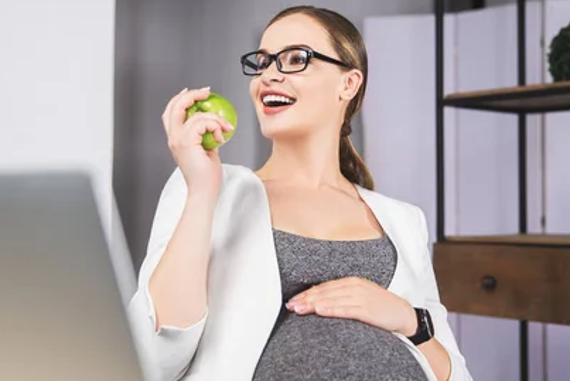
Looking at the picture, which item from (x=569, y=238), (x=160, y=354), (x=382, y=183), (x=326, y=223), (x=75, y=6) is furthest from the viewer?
(x=382, y=183)

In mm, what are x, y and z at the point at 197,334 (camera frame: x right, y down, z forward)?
(-122, 201, 1207)

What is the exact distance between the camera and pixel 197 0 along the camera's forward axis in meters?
2.25

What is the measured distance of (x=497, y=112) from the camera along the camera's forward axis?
2685mm

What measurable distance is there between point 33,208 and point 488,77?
8.27ft

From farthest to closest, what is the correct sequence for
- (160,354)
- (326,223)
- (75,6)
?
1. (75,6)
2. (326,223)
3. (160,354)

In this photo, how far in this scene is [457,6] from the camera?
3033 mm

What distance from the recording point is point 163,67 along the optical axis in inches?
86.9

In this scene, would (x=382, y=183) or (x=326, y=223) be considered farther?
(x=382, y=183)

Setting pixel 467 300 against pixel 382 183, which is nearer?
pixel 467 300

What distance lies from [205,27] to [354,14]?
2.46ft

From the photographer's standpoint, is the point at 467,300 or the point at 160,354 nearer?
the point at 160,354

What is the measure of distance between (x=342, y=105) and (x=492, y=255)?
875mm

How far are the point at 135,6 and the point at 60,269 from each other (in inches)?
73.5

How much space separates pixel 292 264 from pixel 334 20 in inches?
18.2

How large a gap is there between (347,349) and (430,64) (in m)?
1.78

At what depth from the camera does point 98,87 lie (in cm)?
198

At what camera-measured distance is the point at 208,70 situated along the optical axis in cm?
220

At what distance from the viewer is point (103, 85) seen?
6.53 ft

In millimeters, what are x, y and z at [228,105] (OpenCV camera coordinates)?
(-83, -124, 1258)

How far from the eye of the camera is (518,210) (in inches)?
109

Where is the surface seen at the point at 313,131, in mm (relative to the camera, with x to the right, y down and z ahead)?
(50, -104, 1515)

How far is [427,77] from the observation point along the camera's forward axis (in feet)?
9.38
